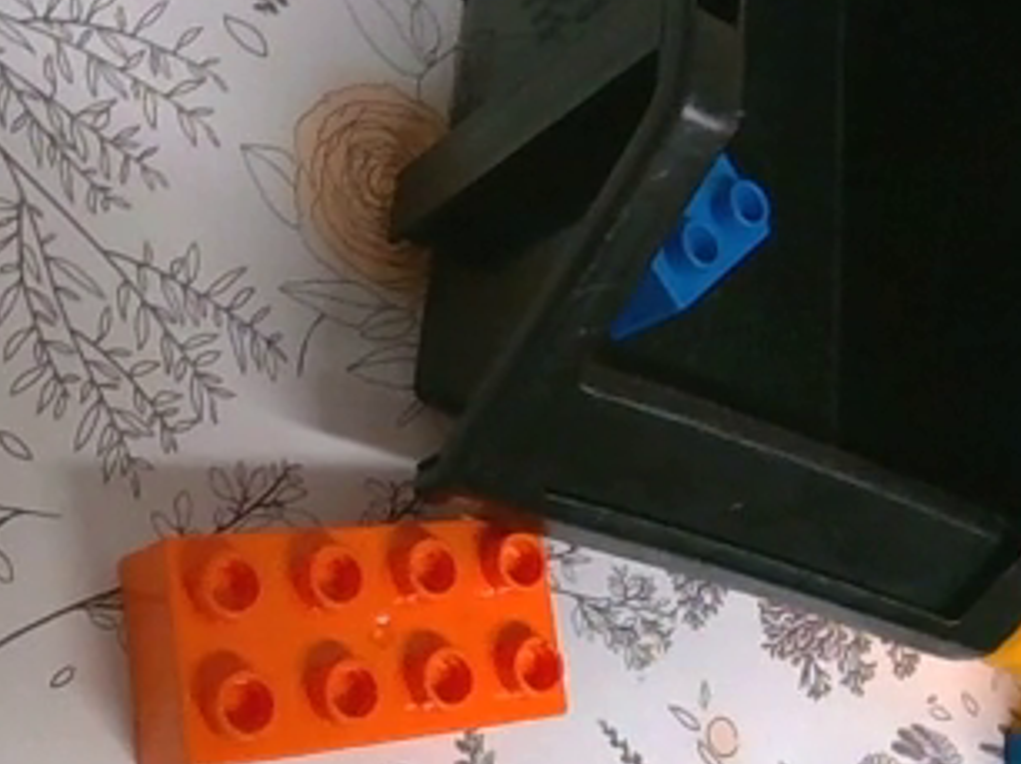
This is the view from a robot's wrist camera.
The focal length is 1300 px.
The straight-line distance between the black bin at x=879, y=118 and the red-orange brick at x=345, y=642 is 18.4 cm.
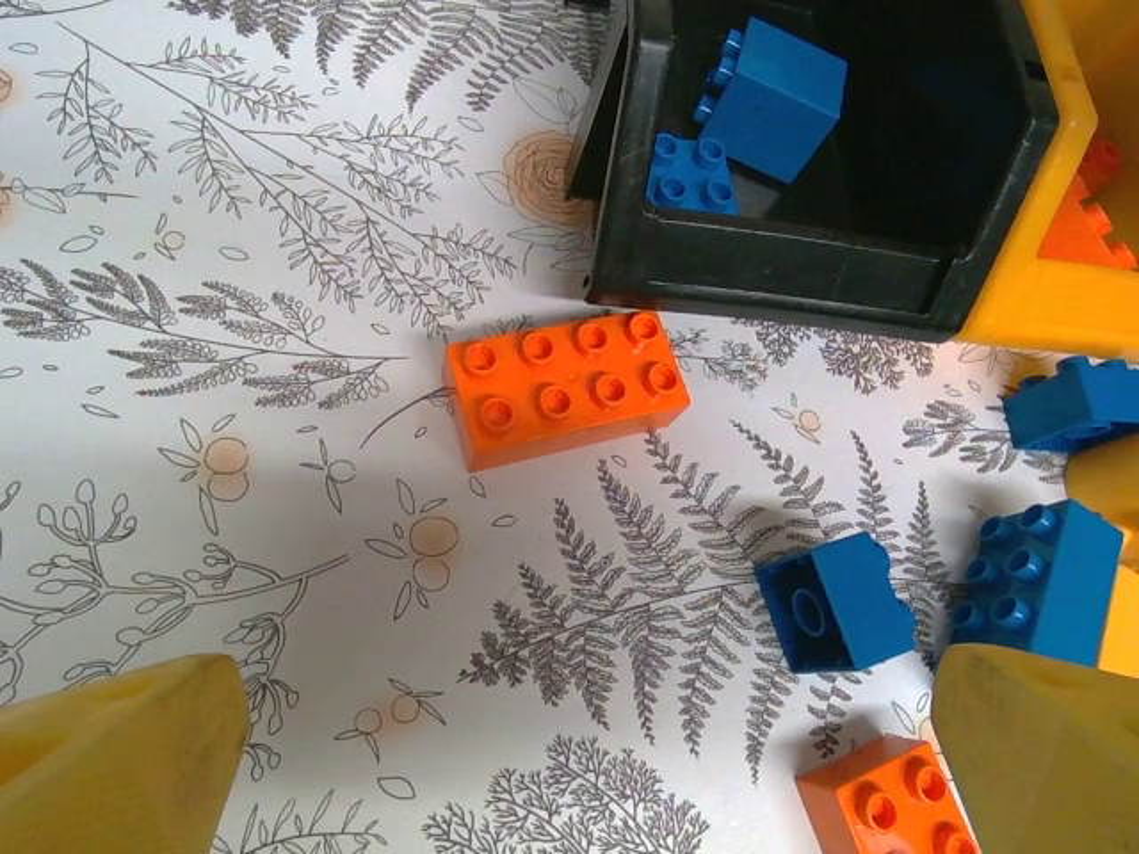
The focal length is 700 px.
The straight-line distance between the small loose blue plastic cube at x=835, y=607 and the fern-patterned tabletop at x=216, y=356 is 17.6 cm.
